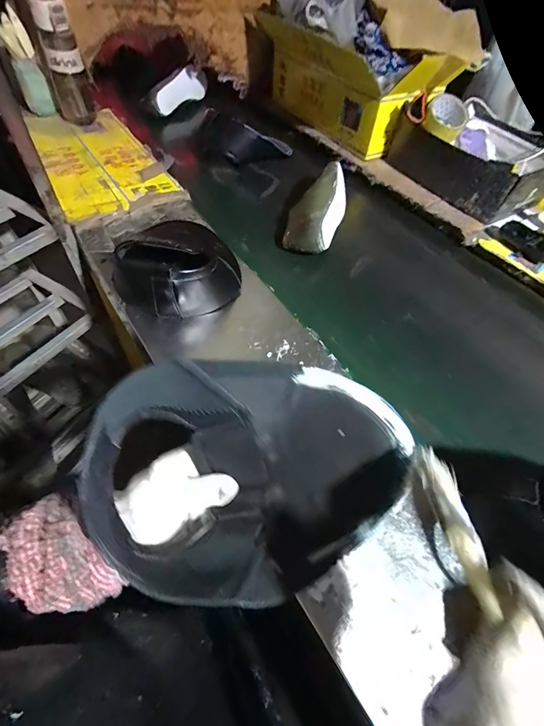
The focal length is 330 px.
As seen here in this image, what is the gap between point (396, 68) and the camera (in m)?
0.687

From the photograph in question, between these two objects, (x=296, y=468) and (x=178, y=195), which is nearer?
(x=296, y=468)

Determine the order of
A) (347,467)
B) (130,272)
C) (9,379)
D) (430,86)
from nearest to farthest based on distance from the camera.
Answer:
(347,467) → (130,272) → (9,379) → (430,86)

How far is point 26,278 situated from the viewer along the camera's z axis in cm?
73.0

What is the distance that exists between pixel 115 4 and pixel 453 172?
2.737ft

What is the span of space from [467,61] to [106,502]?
41.18 inches

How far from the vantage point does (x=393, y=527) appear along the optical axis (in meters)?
0.353

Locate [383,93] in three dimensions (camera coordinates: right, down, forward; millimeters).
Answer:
(239, -579, 707)

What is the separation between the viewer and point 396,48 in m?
0.667

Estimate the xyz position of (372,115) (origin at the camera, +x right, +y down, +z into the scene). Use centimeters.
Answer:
(22.9, -56.5, 75.2)

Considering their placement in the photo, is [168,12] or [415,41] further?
[168,12]

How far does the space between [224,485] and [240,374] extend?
0.114 metres

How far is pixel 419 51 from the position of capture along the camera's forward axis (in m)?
0.669

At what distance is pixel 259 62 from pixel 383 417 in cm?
114.9

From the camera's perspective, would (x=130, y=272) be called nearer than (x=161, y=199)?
Yes

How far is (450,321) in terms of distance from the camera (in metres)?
0.705

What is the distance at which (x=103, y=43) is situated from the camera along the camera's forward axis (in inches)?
31.14

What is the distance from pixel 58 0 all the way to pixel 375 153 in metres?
0.715

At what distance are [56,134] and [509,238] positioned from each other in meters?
1.015

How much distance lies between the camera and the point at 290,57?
89.9 centimetres

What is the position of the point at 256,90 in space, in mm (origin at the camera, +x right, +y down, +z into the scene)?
(-47, -837, 1014)

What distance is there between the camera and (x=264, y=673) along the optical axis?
0.399 metres

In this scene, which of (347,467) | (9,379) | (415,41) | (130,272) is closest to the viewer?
(347,467)
